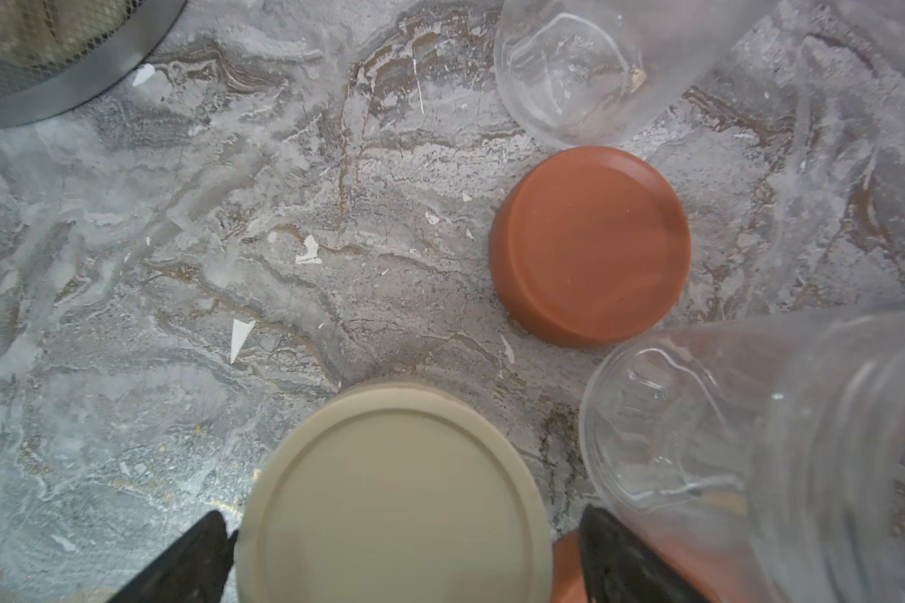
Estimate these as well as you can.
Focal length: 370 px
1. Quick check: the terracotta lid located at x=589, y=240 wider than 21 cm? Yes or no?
No.
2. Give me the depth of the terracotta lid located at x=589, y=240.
The terracotta lid located at x=589, y=240 sits about 16.1 cm away.
